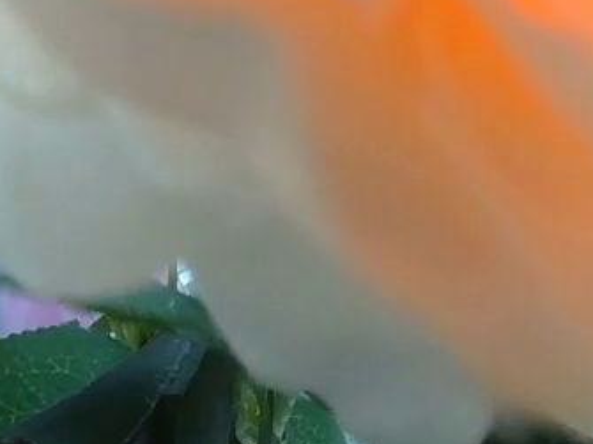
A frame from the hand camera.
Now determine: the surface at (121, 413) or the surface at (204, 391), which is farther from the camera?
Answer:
surface at (204, 391)
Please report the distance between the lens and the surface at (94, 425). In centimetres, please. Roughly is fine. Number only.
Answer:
8
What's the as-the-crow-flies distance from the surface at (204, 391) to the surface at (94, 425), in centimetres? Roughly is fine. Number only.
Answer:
3
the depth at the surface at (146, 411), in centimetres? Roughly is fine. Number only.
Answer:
9
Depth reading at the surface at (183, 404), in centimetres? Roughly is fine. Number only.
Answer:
9
